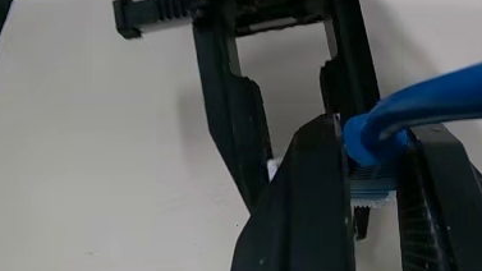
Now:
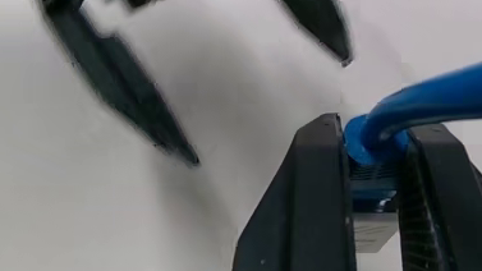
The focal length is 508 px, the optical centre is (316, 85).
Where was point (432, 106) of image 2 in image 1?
on the gripper
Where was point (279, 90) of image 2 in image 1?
[382, 5]
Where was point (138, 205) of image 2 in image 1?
hidden
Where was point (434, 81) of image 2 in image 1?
on the gripper
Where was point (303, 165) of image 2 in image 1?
on the gripper
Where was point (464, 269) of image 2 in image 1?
on the gripper
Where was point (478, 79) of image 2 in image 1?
on the gripper
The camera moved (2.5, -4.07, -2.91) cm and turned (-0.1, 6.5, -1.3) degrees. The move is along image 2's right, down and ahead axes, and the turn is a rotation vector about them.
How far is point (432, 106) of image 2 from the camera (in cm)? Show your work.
In image 1: it moves with the camera, so can't triangulate
Estimated depth ≈ 6.0 cm
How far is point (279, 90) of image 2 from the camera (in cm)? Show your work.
In image 1: (382, 5)
Lens distortion: small
Corrected for the turn = (382, 5) rotated by (0.1, -6.5, 1.3) degrees = (326, 6)
Shift in y = 6 - 90 = -84 px
Pixels from centre = 6 - 85 = -79 px
Depth = (focal length × move down - pixels from centre × move ahead) / shift = (508 × (-4.07) - (-79) × (-2.91)) / (-84) = (-2067.56 - 229.89) / (-84) = -2297.45 / (-84) = 27.4 cm
